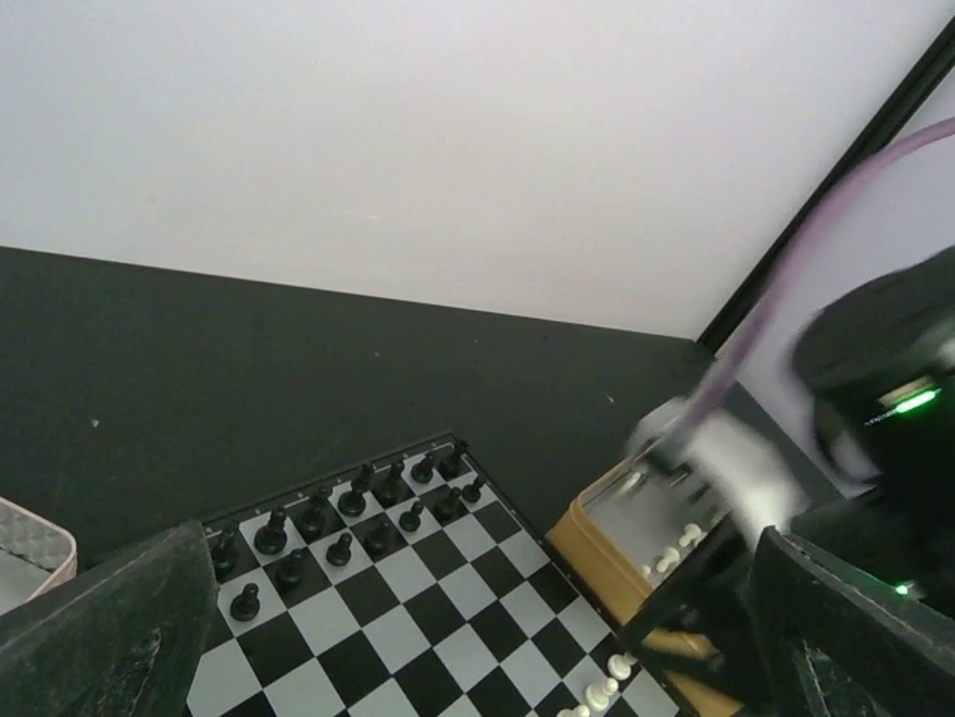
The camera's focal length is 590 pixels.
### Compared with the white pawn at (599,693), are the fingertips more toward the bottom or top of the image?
The fingertips are nearer the top of the image than the white pawn at (599,693).

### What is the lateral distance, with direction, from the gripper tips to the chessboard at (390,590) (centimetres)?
6.1 cm left or so.

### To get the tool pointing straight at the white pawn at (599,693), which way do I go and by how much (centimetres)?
I'd say 7.2 cm right and 27.7 cm down.

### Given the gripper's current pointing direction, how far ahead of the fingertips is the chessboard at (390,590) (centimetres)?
It's 20.0 cm.

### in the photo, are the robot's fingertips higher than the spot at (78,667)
Yes.

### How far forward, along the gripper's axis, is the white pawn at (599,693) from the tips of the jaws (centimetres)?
17.0 cm or so.

